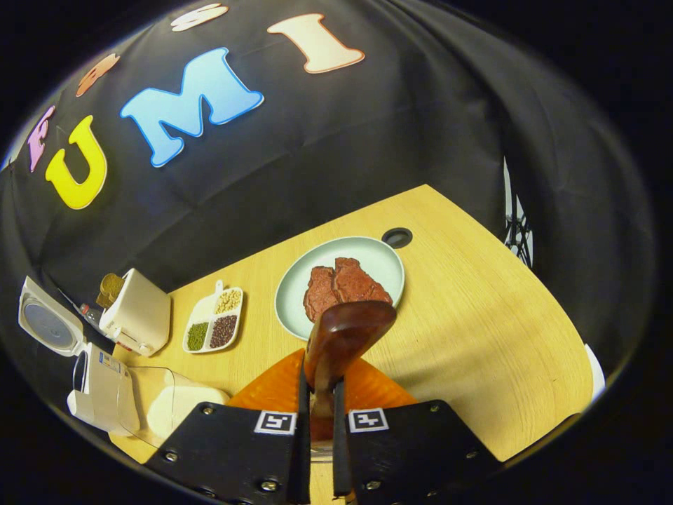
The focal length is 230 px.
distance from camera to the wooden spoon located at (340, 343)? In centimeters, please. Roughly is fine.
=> 7
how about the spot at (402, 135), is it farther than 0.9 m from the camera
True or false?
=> false
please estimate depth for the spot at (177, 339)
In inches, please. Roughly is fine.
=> 15
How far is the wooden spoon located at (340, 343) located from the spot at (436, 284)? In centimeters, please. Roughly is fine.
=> 25
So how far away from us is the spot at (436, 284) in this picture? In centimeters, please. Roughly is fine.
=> 28
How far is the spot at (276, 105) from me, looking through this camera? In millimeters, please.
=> 417
